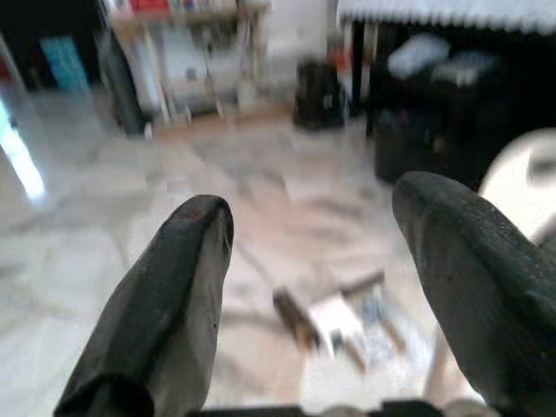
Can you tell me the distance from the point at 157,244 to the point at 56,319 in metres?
1.163

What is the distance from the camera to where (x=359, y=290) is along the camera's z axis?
100.3cm

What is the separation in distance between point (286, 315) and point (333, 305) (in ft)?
0.425

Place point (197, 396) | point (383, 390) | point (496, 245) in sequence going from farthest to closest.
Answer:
point (383, 390)
point (197, 396)
point (496, 245)

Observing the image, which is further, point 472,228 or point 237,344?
point 237,344

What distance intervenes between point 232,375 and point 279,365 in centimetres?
11.4

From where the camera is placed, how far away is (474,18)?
1301 millimetres

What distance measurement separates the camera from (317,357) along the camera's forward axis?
0.857 metres

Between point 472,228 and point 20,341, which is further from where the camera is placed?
point 20,341

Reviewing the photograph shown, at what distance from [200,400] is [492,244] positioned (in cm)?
8.1

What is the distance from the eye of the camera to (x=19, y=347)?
0.943 meters

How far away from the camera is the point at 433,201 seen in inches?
3.20

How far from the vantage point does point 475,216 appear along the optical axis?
0.227 feet

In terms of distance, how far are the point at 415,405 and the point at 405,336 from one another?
2.914ft

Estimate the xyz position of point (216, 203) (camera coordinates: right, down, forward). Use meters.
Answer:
(-0.017, 0.001, 0.094)

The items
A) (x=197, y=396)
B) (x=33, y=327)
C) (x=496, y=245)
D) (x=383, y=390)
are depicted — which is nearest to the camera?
(x=496, y=245)

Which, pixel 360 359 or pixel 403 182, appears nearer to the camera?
pixel 403 182

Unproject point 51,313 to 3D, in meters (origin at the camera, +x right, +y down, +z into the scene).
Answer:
(-0.666, 0.330, 1.029)

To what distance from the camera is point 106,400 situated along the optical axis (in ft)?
0.225

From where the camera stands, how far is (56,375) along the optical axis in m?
0.867

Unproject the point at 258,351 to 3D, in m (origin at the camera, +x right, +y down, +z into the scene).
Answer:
(-0.051, 0.379, 0.883)

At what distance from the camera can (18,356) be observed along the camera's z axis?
92.1 centimetres

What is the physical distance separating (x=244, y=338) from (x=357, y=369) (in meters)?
0.292
